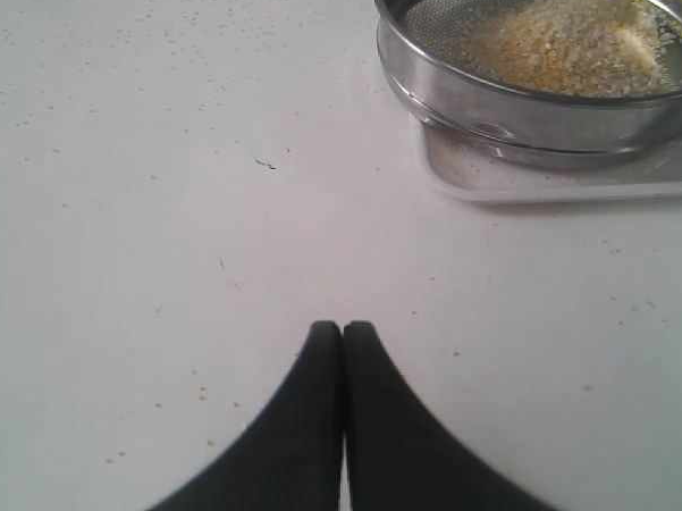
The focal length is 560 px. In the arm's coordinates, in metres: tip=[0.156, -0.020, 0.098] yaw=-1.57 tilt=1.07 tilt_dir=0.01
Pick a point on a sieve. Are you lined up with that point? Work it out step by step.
Sieve: pixel (431, 6)
Where the gripper would land if lowered straight down: (341, 500)
Gap right in the image ≈ 0.065 m
Gap up in the image ≈ 0.305 m
Image right, in the arm's axes = (cos(yaw), sin(yaw)) = (cos(-1.57), sin(-1.57)) = (0.001, -1.000)
Image up, in the arm's axes = (-sin(yaw), cos(yaw)) = (1.000, 0.001)
Move = gap right × image right + gap up × image up = 0.065 × (0.001, -1.000) + 0.305 × (1.000, 0.001) = (0.305, -0.065) m
Goal = tip + move = (0.156, -0.020) + (0.305, -0.065) = (0.461, -0.085) m
Length of the move = √(0.305² + (-0.065)²) = 0.312 m
Lined up (within 0.02 m)? 0.312 ≥ 0.02, so no
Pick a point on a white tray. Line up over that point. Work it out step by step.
White tray: pixel (464, 173)
Where the gripper would land if lowered straight down: (341, 500)
Gap right in the image ≈ 0.069 m
Gap up in the image ≈ 0.163 m
Image right, in the arm's axes = (cos(yaw), sin(yaw)) = (cos(-1.57), sin(-1.57)) = (0.001, -1.000)
Image up, in the arm's axes = (-sin(yaw), cos(yaw)) = (1.000, 0.001)
Move = gap right × image right + gap up × image up = 0.069 × (0.001, -1.000) + 0.163 × (1.000, 0.001) = (0.163, -0.069) m
Goal = tip + move = (0.156, -0.020) + (0.163, -0.069) = (0.319, -0.089) m
Length of the move = √(0.163² + (-0.069)²) = 0.177 m
Lined up to begin with (within 0.02 m)? 0.177 ≥ 0.02, so no
